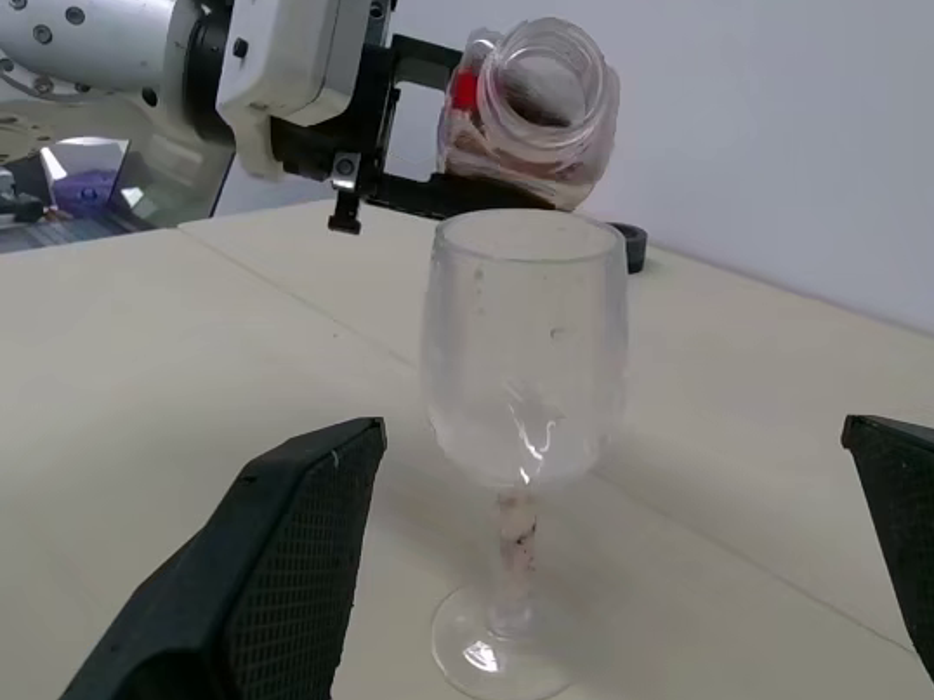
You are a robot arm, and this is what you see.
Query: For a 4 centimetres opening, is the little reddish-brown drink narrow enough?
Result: No.
